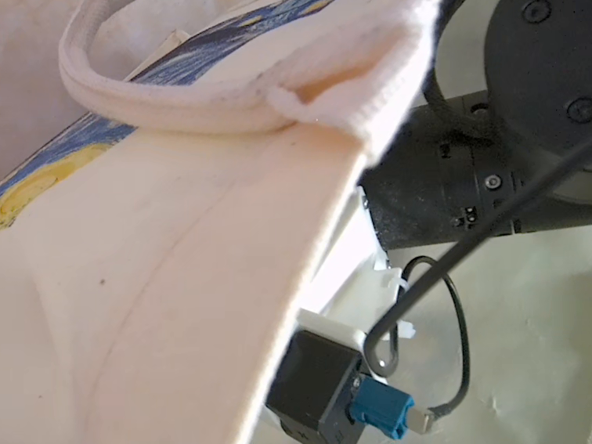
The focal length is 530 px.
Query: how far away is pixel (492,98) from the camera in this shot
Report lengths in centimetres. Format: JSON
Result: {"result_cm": 17.3}
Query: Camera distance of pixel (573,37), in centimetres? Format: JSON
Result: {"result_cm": 16.5}
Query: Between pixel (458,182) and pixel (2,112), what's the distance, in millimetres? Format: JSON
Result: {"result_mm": 356}
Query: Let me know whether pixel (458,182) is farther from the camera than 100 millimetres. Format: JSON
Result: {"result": true}
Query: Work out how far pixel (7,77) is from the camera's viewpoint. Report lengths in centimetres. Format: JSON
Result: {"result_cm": 40.9}
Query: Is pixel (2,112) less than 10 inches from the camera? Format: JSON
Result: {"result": false}
